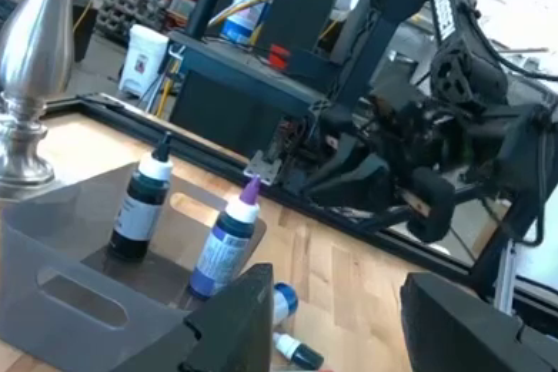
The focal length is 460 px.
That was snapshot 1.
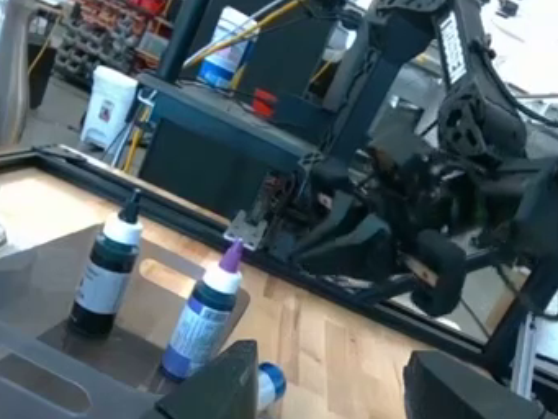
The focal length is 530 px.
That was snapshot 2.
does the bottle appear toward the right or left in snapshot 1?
left
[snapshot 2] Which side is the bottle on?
left
